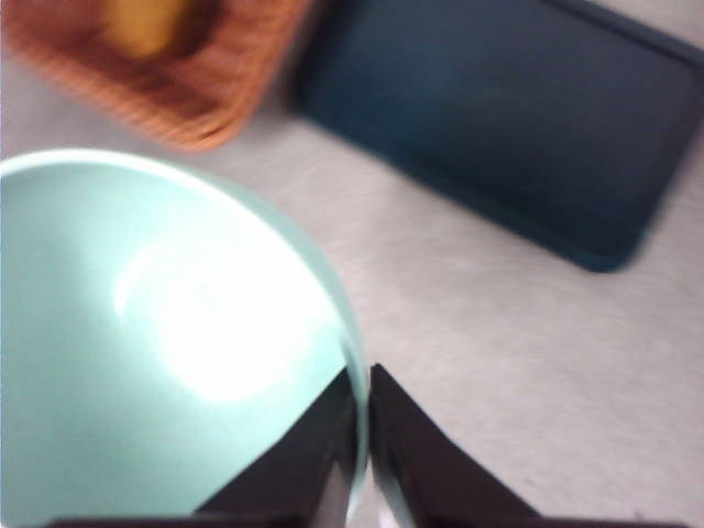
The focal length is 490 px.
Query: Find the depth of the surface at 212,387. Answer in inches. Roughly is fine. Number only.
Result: 7
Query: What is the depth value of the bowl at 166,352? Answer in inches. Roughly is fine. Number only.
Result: 7
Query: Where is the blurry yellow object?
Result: In the orange-brown basket
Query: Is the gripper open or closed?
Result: Closed on the pale green rim
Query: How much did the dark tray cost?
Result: Can't tell from the photo
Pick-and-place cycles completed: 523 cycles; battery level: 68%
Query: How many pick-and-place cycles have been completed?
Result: 523 cycles
